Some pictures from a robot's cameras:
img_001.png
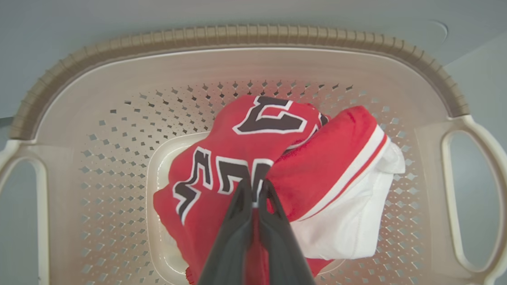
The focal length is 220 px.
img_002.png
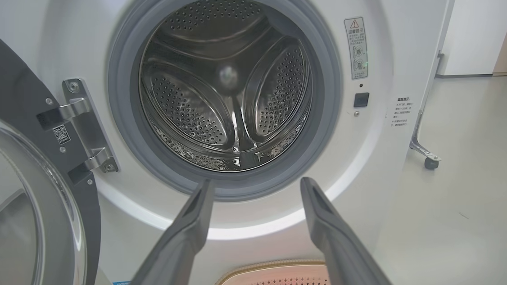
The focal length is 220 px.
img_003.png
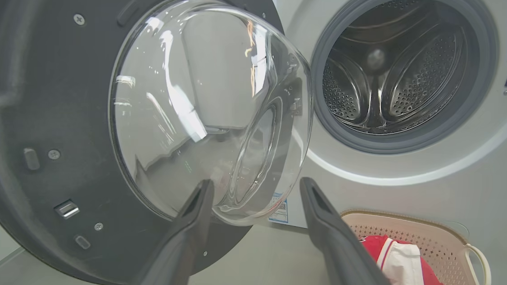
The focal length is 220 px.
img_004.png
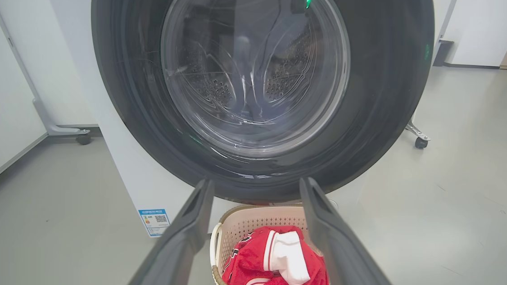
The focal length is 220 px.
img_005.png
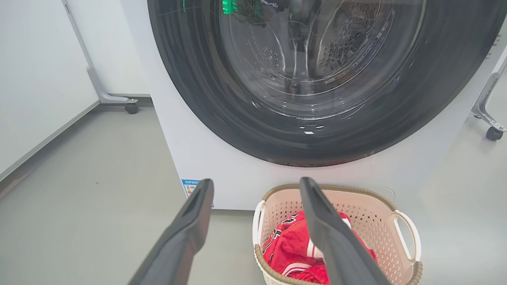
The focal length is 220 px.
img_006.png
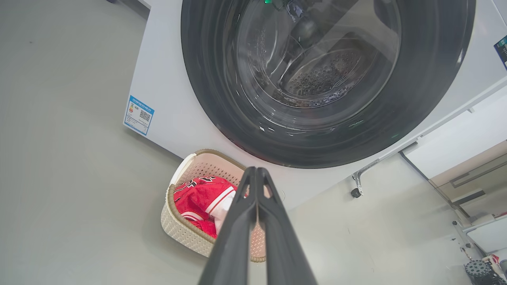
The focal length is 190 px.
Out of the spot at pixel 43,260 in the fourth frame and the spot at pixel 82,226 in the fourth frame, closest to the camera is the spot at pixel 43,260 in the fourth frame.
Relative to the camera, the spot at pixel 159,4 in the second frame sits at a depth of 27.0 centimeters.
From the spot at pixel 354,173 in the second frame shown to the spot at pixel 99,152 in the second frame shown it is 41.8 centimeters.
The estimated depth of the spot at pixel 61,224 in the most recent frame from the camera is 33.8 centimeters.
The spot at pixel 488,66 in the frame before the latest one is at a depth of 32.7 centimeters.
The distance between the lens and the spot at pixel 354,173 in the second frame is 39.8 centimeters.
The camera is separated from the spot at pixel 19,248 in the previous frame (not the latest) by 42.3 centimeters.
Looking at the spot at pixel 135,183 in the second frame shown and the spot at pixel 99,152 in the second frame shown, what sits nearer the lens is the spot at pixel 99,152 in the second frame shown.
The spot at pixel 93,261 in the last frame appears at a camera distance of 34.7 centimeters.
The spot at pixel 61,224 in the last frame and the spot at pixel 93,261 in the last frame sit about 9.0 centimeters from each other.
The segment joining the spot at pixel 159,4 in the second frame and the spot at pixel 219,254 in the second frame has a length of 43.7 centimeters.
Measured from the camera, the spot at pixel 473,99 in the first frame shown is 34.0 centimeters away.
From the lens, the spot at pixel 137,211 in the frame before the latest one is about 53.1 centimeters away.
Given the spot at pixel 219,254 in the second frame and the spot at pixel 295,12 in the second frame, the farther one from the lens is the spot at pixel 219,254 in the second frame.
